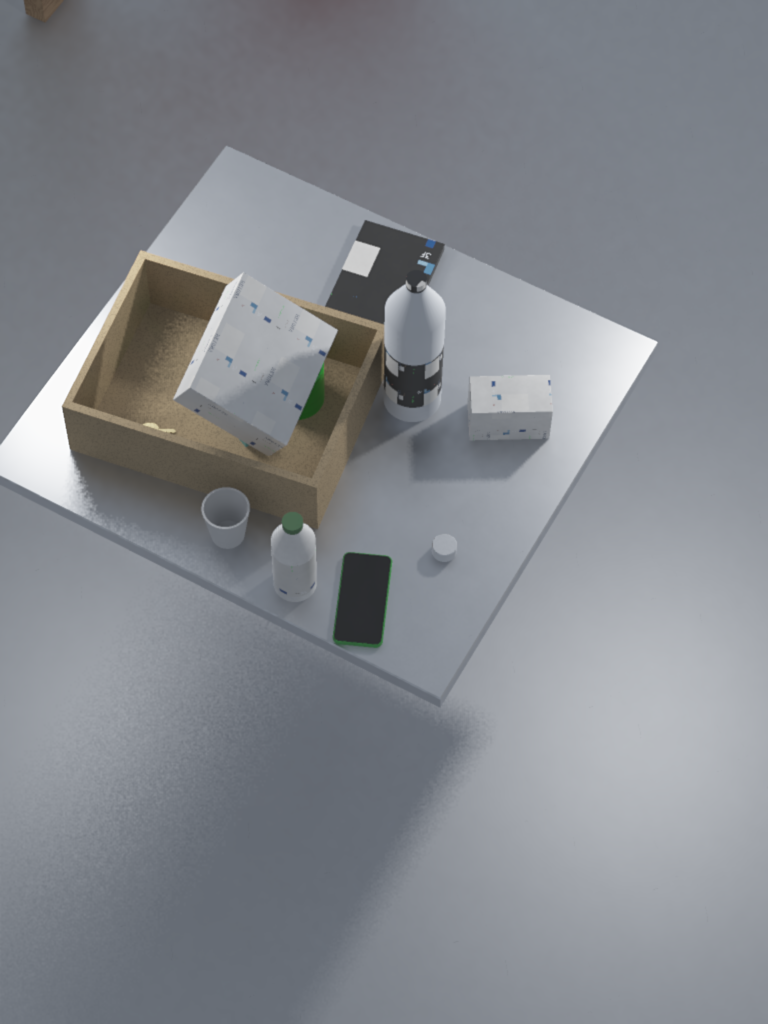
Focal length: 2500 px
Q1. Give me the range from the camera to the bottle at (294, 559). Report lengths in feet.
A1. 11.5 ft

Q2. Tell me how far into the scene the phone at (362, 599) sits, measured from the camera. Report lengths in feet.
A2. 11.9 ft

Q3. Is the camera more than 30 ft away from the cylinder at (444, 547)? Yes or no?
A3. no

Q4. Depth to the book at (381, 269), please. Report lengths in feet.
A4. 12.8 ft

